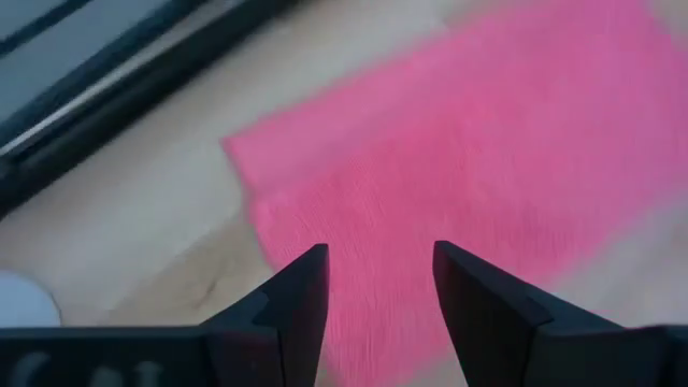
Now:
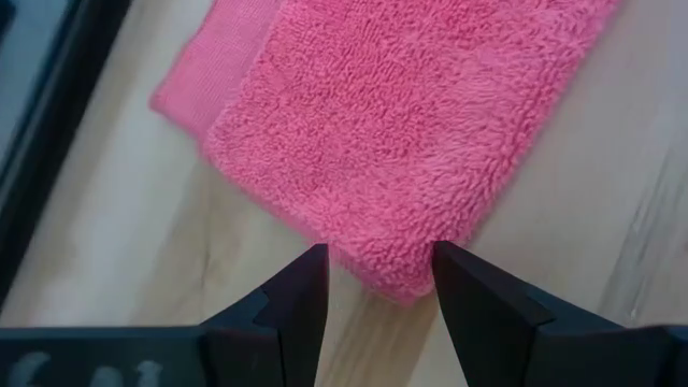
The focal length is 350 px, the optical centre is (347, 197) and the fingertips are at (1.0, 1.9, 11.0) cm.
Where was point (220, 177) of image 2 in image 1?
[251, 232]
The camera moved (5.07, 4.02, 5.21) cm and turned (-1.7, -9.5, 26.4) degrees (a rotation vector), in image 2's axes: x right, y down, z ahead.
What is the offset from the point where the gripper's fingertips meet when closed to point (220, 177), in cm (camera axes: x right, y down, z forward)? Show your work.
Same point in image 1: (251, 232)
Lens distortion: small
Without the rotation = (251, 232) rotated by (1.7, 9.5, -26.4) degrees = (332, 246)
Shift in x = 332 - 220 = 112 px
Pixels from centre = 332 - 347 = -15 px
Depth = (focal length · move right - pixels from centre · move ahead) / shift = (350 · 5.07 - (-15) · 5.21) / 112 = (1774.5 - (-78.15)) / 112 = 1852.65 / 112 = 16.5 cm
Right of the camera = (x - centre x) · depth / focal length = (220 - 347) · 16.5 / 350 = -6.0 cm
Down from the camera = (y - centre y) · depth / focal length = (177 - 197) · 16.5 / 350 = -0.9 cm
From the fingertips = (right, down, depth) - fingertips = (-6.0, -0.9, 16.5) - (1.0, 1.9, 11.0) = (-7.0, -2.8, 5.5) cm
Between the fingers? no
